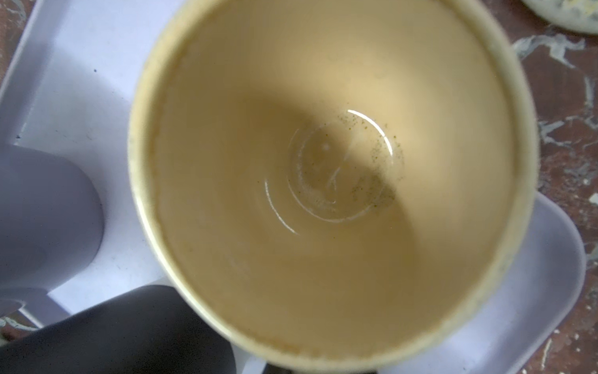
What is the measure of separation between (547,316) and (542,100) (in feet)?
0.321

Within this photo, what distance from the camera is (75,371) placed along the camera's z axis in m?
0.076

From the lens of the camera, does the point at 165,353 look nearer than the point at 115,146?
Yes

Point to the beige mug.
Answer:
(332,157)

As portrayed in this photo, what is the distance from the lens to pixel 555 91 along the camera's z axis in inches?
4.81

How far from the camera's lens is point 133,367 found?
0.086 meters

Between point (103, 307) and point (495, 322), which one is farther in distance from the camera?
point (495, 322)

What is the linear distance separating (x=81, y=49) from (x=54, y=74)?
0.023 metres

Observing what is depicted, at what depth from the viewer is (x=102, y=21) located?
163 mm

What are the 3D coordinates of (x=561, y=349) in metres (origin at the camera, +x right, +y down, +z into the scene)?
(0.138, 0.079, 0.129)

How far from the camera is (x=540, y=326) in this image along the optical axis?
120 mm

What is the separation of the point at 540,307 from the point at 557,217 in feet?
0.143

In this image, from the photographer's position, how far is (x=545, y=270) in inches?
4.82

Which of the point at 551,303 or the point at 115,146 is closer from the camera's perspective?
the point at 551,303

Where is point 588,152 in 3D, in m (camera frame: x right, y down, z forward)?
(0.142, -0.016, 0.121)

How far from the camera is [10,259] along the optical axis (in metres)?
0.125

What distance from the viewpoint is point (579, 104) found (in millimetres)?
121

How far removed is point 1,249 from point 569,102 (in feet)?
0.873
